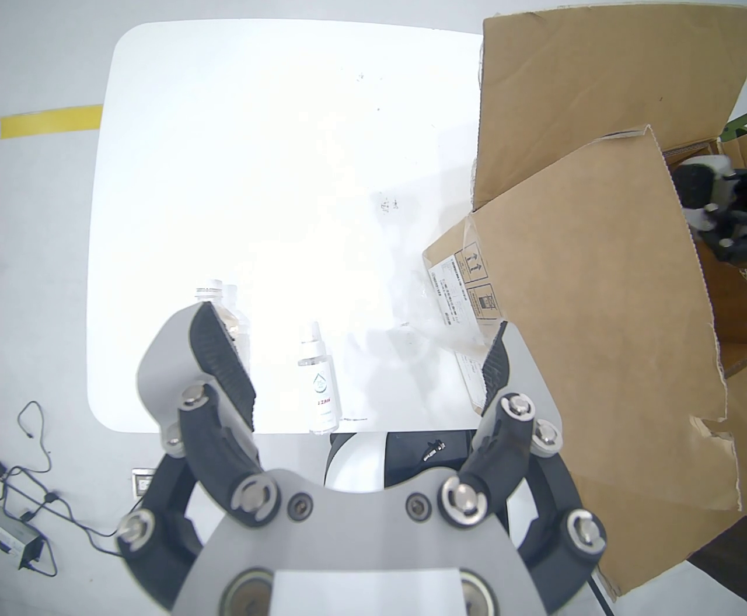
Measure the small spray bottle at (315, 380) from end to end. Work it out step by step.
Actual size ≈ 13.3 cm
Edges: (306, 326), (325, 433)
Size in pixels = √((325 - 306)² + (433 - 326)²) = 109 px
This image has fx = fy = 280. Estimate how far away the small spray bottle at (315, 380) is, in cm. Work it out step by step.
Depth = focal length × actual size / size in pixels = 280 × 13.3 / 109 = 34.2 cm
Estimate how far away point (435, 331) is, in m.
0.391
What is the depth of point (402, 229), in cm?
38.9
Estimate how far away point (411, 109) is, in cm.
39.3
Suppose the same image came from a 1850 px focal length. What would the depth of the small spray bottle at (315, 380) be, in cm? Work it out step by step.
Depth = focal length × actual size / size in pixels = 1850 × 13.3 / 109 = 225.7 cm
